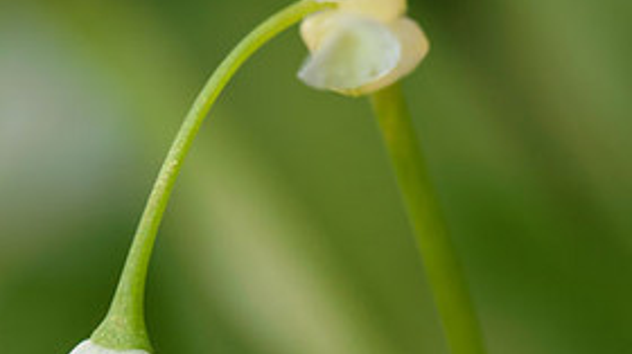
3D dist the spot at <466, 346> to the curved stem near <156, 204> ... 2 centimeters
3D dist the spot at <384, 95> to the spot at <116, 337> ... 2 centimeters
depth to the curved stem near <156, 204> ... 9 centimeters
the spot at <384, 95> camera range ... 10 centimeters
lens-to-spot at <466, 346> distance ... 10 centimeters
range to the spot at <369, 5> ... 10 centimeters
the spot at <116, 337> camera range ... 9 centimeters
